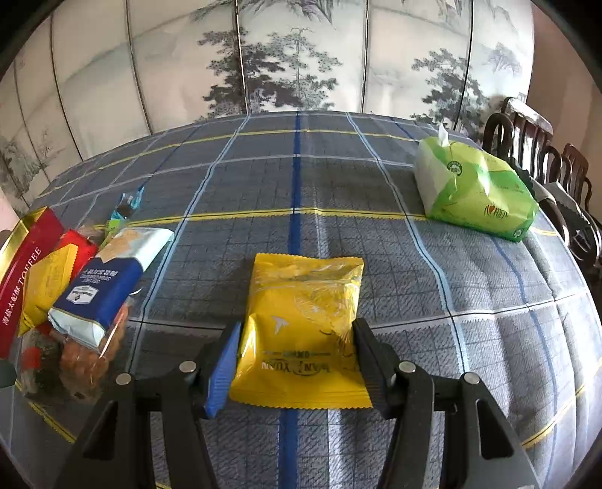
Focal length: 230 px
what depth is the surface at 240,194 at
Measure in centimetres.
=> about 21.8 cm
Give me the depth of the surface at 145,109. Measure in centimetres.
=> about 70.7 cm
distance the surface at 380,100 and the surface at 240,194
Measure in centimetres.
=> about 94.0 cm
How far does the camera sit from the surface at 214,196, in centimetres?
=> about 21.9 cm
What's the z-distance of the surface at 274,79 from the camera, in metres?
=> about 0.684 m
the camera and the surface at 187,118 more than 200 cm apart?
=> no
